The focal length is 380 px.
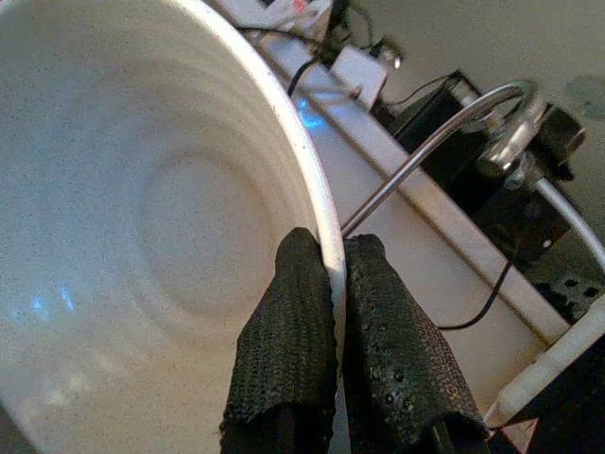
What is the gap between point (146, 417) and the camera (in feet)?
0.469

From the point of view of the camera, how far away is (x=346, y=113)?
50.9 cm

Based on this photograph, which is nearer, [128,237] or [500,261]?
[128,237]

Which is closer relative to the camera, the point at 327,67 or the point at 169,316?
the point at 169,316

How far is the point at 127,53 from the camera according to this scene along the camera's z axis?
113mm

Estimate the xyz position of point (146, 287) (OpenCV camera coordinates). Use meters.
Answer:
(-0.066, 0.027, 0.159)

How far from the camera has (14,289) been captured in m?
0.147

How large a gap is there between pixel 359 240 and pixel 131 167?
0.106 metres

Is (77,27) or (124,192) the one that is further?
(124,192)

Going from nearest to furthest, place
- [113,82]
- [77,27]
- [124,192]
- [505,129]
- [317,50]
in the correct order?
[77,27] < [113,82] < [124,192] < [505,129] < [317,50]

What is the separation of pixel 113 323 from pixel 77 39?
0.359 ft

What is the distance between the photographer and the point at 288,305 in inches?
2.62

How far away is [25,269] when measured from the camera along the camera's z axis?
14.8 cm

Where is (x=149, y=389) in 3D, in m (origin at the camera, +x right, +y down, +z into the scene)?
(-0.061, 0.067, 0.150)

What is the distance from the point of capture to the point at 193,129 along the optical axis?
13.2cm

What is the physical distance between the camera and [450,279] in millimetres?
573

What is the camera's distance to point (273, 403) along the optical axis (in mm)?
55

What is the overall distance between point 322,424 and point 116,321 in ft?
0.434

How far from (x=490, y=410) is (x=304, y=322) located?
60.4 cm

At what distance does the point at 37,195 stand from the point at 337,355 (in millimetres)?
136

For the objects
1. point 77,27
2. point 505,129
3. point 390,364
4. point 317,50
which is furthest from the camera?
point 317,50

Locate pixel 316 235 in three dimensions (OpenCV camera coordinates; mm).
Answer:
(3, 3, 84)

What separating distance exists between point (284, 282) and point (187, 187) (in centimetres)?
8.8
